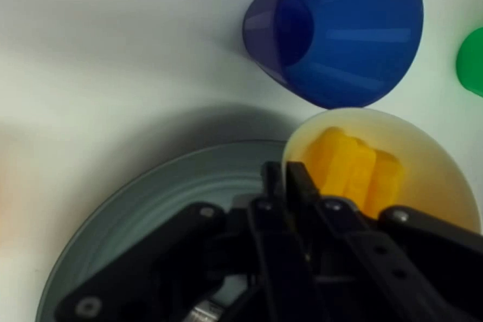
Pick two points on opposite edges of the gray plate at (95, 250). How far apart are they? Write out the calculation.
Real size: about 14.9 cm
Opposite edges: (44, 290), (261, 141)
Size in the image = sqrt((261 - 44)^2 + (290 - 141)^2) = 263 px
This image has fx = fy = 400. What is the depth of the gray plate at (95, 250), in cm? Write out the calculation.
Depth = focal length * real size / size in the image = 400 * 14.9 / 263 = 22.7 cm
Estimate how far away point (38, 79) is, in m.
0.23
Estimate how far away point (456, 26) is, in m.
0.29
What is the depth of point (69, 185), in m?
0.25
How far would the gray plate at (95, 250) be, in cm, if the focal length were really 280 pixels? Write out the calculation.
Depth = focal length * real size / size in the image = 280 * 14.9 / 263 = 15.9 cm
